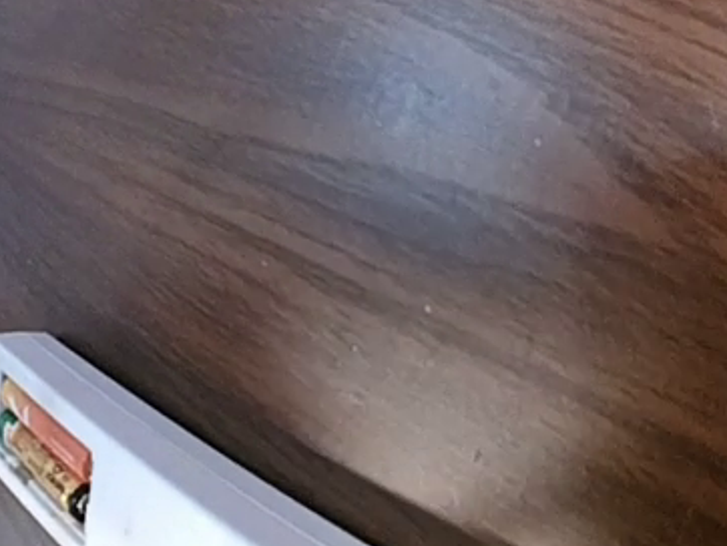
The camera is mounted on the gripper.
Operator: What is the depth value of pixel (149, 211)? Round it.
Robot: About 0.15 meters.
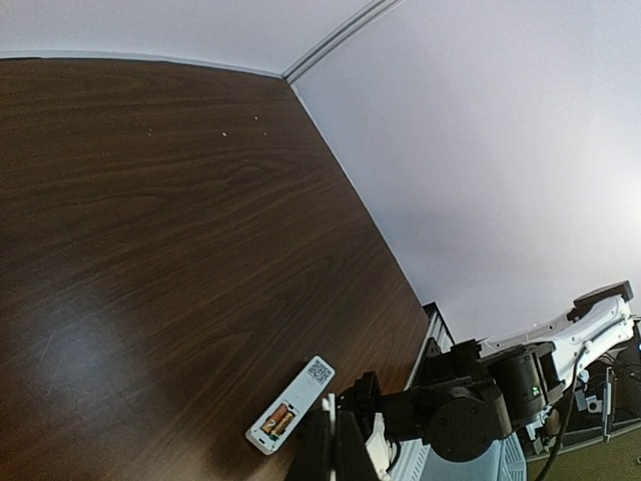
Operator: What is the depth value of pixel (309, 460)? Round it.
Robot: About 0.07 meters.
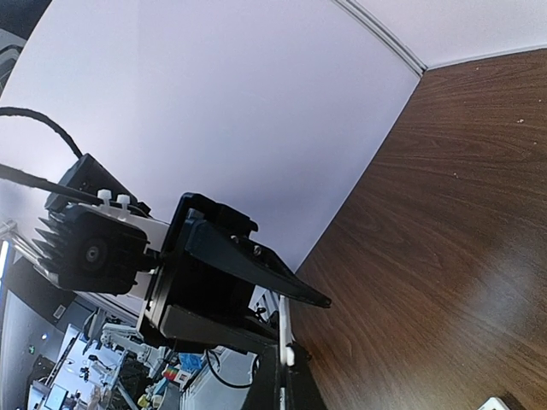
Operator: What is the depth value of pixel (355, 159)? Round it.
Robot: About 0.71 meters.
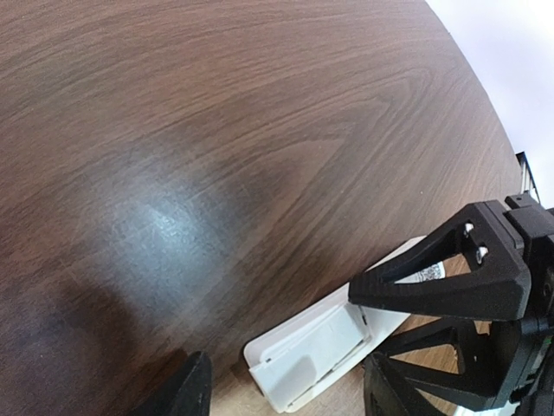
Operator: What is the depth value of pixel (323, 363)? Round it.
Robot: About 0.12 meters.
